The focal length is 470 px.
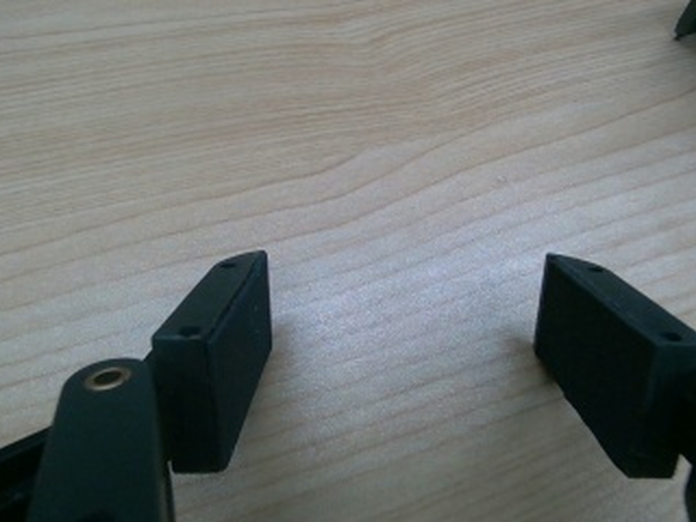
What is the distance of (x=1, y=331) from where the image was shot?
0.371 feet

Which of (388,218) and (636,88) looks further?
(636,88)

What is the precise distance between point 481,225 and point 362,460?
2.68 inches

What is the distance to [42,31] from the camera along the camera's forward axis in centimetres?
16.6

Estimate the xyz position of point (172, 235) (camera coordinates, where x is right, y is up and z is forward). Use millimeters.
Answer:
(-46, 7, 126)

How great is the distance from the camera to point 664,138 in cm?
14.3

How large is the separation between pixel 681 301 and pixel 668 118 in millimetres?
65

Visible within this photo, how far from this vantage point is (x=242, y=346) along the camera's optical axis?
0.080 meters

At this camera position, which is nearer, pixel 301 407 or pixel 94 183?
pixel 301 407

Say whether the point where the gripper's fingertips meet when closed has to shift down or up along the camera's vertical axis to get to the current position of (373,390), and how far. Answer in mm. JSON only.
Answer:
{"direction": "down", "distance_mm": 22}

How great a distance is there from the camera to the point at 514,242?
0.411ft

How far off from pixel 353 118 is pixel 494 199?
0.164ft

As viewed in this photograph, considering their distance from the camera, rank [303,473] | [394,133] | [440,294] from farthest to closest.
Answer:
[394,133] > [440,294] > [303,473]

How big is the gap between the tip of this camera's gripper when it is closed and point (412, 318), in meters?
0.007

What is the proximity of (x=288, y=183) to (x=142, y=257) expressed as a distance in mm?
43

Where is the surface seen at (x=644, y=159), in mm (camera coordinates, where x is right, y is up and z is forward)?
(89, 30, 139)

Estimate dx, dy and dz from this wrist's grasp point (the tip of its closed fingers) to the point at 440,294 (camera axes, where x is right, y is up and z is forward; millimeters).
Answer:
(11, -1, 5)

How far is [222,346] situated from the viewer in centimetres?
7.2

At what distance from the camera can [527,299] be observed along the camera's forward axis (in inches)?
4.62

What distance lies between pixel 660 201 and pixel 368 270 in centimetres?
8.6

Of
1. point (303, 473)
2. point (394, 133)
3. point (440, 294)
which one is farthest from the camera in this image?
point (394, 133)

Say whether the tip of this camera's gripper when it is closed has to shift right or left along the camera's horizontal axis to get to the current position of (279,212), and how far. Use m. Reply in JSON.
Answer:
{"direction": "left", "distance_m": 0.031}

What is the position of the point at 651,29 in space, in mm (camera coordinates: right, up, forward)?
(109, 84, 166)

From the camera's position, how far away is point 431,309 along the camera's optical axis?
4.56 inches

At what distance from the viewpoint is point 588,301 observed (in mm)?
76

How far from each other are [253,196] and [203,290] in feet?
0.185
